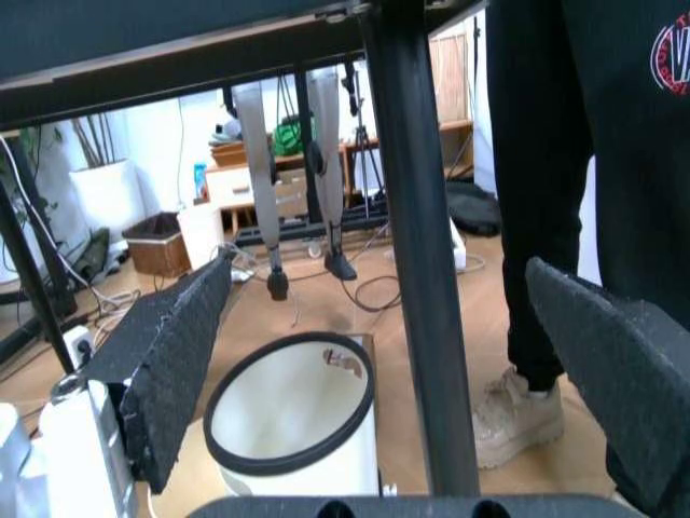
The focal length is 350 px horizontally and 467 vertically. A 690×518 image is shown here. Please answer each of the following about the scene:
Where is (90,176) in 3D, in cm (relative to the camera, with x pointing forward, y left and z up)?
(228.9, 163.7, 41.8)

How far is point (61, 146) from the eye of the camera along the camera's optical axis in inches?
106.27

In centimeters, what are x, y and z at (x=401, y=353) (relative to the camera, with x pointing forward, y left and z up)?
(118.7, -20.7, -23.2)

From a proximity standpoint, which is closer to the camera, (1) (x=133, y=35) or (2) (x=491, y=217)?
(1) (x=133, y=35)

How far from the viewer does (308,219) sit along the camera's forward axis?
2.070 metres

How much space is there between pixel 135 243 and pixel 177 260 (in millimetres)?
290

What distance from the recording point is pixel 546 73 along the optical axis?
1.789 ft

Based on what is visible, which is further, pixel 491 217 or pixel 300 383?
pixel 491 217

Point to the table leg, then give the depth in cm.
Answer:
(422, 270), 24.4 cm

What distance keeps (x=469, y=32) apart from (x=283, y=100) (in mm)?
1253

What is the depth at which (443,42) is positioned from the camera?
203.5 cm

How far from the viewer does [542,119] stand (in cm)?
57.1

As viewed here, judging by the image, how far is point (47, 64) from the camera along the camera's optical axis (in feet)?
0.648

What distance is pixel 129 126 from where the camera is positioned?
8.683ft

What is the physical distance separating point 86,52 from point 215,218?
1.912 m

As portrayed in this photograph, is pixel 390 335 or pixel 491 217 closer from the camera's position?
pixel 390 335

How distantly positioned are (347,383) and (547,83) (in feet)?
1.541

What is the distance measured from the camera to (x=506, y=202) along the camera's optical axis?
671mm
